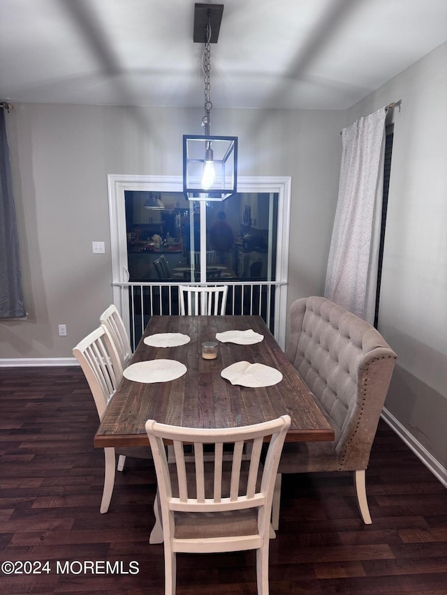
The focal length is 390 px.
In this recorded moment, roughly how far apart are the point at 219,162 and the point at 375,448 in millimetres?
2143

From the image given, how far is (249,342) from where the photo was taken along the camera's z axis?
256cm

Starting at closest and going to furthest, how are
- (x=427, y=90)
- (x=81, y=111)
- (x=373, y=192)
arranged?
(x=427, y=90), (x=373, y=192), (x=81, y=111)

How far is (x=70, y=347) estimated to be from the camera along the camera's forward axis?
4094 mm

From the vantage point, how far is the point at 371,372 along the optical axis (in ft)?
5.71

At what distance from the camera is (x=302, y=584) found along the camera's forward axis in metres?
1.66

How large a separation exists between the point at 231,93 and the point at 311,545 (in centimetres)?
325

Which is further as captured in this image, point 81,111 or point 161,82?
point 81,111

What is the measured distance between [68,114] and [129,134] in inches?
23.0

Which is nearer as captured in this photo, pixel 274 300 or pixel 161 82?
pixel 161 82

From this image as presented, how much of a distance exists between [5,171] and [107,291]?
1435mm

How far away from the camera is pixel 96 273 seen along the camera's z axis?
398 centimetres

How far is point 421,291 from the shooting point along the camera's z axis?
259cm

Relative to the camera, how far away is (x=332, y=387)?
208 centimetres

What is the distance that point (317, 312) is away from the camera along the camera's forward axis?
8.23 feet

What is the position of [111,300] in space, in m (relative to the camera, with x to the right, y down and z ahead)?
(-1.15, 0.04, 4.03)

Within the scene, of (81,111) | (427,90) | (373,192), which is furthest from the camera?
(81,111)

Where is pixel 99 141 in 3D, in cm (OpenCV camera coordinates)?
(-119, -150, 376)

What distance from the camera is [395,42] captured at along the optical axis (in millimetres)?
2352

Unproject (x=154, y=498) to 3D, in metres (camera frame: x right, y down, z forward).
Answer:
(-0.38, 1.11, 2.17)

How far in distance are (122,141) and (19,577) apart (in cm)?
342

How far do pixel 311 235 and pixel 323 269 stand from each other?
377 mm

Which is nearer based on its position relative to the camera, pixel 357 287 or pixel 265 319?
pixel 357 287
